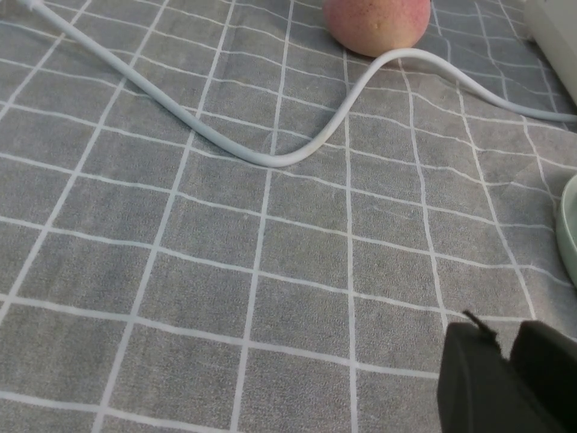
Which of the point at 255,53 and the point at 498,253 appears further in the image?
the point at 255,53

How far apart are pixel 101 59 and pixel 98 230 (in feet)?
0.44

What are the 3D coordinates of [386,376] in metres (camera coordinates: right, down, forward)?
(0.042, 0.069, 0.231)

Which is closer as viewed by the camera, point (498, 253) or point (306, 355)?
point (306, 355)

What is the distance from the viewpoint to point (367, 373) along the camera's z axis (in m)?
0.23

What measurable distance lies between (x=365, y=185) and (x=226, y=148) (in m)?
0.09

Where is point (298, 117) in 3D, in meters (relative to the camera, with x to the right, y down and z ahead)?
(0.006, -0.063, 0.346)

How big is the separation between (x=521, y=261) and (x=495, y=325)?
5.2 centimetres

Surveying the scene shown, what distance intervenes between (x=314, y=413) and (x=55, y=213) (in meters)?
0.14

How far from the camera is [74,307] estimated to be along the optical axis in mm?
205

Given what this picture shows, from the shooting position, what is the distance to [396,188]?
0.33 metres

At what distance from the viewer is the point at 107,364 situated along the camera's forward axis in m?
0.19

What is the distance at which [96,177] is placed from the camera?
25.4cm

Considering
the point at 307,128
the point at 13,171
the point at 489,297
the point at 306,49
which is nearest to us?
the point at 13,171

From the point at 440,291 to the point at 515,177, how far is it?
0.411ft

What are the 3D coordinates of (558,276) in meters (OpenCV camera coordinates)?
(0.148, 0.033, 0.299)

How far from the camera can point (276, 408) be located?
20.4cm

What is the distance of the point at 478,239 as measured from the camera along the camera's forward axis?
316 millimetres

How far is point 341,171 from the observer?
1.062 ft

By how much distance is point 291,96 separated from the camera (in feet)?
1.18

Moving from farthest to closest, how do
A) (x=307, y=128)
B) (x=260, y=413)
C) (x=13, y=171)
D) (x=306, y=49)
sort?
(x=306, y=49) > (x=307, y=128) > (x=13, y=171) > (x=260, y=413)

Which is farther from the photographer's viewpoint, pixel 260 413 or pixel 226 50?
pixel 226 50

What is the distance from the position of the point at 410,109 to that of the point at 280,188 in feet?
0.48
